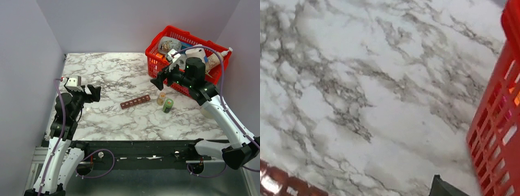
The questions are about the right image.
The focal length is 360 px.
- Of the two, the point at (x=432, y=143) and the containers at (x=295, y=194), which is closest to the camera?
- the containers at (x=295, y=194)
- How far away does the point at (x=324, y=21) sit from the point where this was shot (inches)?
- 23.4 in
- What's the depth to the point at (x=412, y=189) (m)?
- 0.473 m
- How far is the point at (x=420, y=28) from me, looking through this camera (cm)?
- 61.0 cm
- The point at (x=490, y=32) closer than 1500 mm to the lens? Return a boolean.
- true
